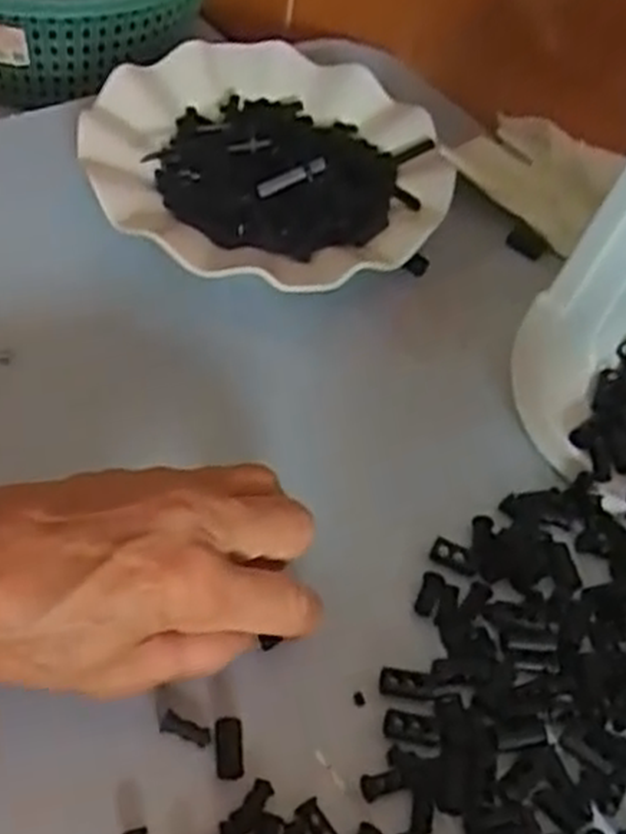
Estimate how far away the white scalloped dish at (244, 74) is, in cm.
46.3
